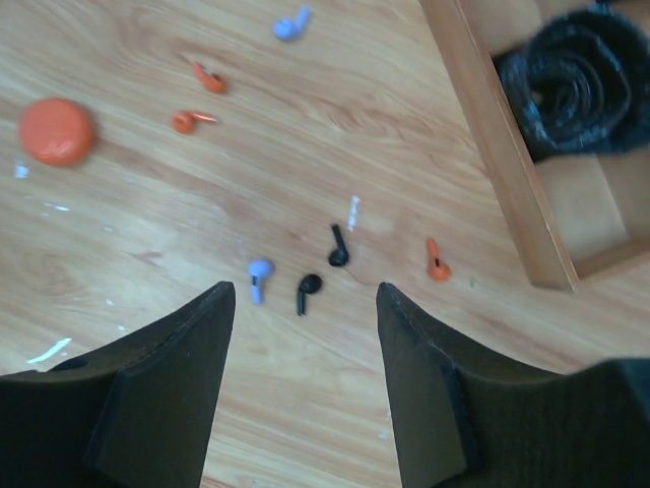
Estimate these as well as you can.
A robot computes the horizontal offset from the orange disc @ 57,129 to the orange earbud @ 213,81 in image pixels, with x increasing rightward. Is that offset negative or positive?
Positive.
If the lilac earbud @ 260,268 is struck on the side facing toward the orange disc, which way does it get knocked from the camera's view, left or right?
Right.
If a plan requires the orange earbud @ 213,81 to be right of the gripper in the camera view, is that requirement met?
No.
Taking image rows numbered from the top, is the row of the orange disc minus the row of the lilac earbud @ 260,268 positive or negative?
Negative.
